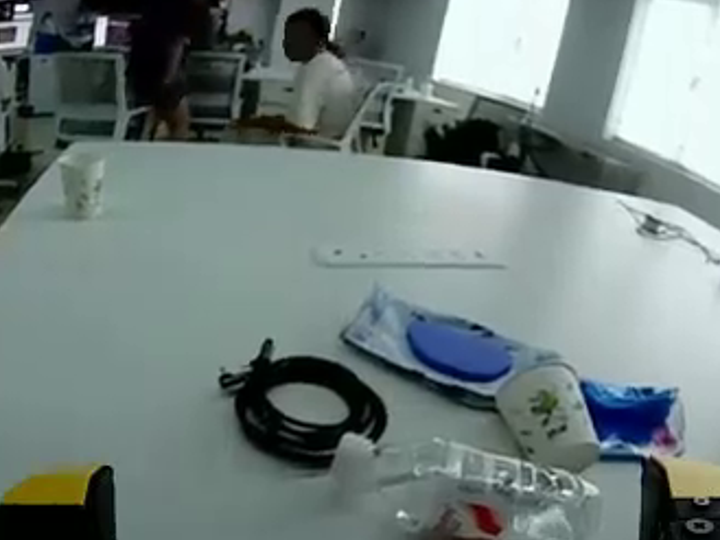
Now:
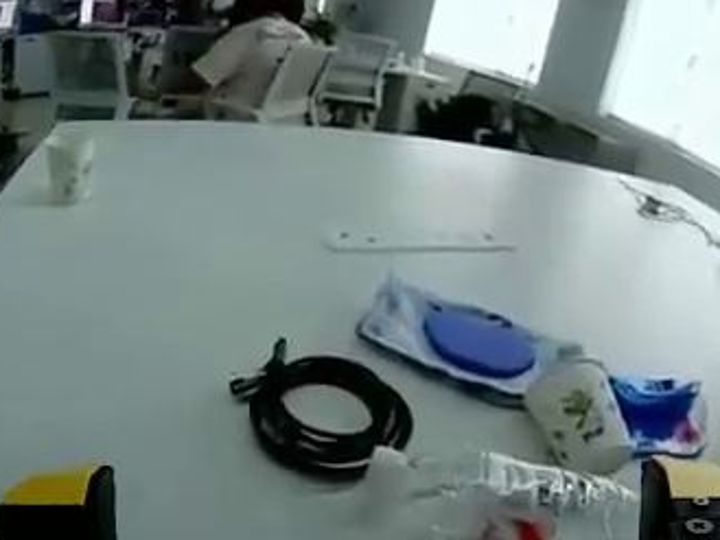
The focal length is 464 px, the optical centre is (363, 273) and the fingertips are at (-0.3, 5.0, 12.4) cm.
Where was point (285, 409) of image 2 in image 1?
[269, 403]
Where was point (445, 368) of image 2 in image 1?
[423, 371]
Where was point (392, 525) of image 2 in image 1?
[362, 512]
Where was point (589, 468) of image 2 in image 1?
[554, 463]
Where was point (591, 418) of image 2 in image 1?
[556, 417]
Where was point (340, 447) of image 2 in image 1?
[318, 436]
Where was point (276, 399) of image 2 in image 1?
[261, 393]
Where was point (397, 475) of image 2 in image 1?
[363, 462]
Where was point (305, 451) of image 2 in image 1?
[285, 440]
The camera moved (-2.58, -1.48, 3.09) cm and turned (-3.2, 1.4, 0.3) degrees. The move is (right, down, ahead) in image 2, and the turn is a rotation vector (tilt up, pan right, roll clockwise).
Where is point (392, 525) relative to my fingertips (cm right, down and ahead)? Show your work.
Match in image 1: (362, 512)
Lens distortion: too large to triangulate
Depth by eye: about 25.2 cm
Right of the camera: about 1.8 cm
Down from the camera: about 15.4 cm
From the fingertips = (right, down, depth) - fingertips = (1.8, 15.4, 25.2) - (-0.3, 5.0, 12.4) = (2.1, 10.4, 12.8) cm
If I closed now, would that point be between the fingertips? no
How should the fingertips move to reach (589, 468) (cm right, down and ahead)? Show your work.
Match in image 1: (554, 463)
Lens distortion: too large to triangulate
Depth by eye: about 27.9 cm
Right of the camera: about 16.0 cm
Down from the camera: about 13.9 cm
From the fingertips = (right, down, depth) - fingertips = (16.0, 13.9, 27.9) - (-0.3, 5.0, 12.4) = (16.3, 8.9, 15.5) cm
If I closed now, would that point be between the fingertips? no
